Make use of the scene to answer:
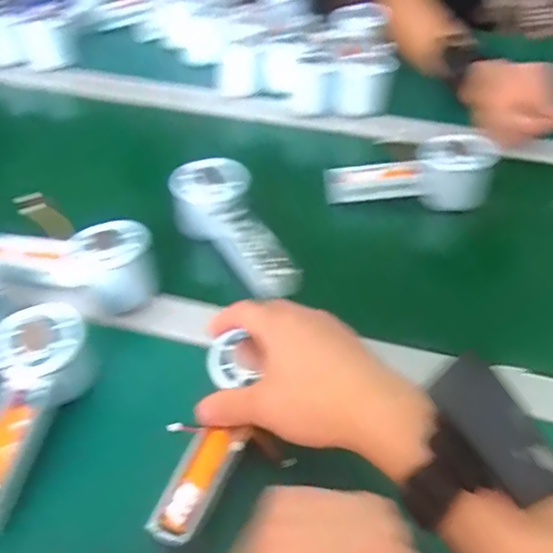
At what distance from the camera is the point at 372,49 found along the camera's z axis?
776mm

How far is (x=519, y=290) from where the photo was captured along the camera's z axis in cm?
72.4

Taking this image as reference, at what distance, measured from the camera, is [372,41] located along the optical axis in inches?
31.71

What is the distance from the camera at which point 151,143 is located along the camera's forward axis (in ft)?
2.80

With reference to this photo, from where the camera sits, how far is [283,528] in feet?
0.88

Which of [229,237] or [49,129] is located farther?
[49,129]

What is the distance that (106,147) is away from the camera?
0.89m

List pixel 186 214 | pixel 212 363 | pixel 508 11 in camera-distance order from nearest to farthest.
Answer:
pixel 212 363, pixel 186 214, pixel 508 11

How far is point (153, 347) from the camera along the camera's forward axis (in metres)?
0.47

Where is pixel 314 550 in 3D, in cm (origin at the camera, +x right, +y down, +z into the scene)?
(1.6, 12.0, 25.3)

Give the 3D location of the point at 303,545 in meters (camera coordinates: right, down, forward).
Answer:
(0.012, 0.120, 0.257)

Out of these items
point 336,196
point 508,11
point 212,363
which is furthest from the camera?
point 508,11

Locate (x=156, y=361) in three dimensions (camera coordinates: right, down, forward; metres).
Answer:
(-0.098, 0.069, 0.469)

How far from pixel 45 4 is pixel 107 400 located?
691mm

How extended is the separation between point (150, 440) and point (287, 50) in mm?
500

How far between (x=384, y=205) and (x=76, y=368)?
1.302 feet

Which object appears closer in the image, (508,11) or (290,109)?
(290,109)

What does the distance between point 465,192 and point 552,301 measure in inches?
9.39

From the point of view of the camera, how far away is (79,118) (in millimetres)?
845

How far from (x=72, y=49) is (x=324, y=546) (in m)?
0.78

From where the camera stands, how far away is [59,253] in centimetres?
50.3

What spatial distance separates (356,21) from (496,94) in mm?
244

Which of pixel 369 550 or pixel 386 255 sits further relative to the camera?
pixel 386 255
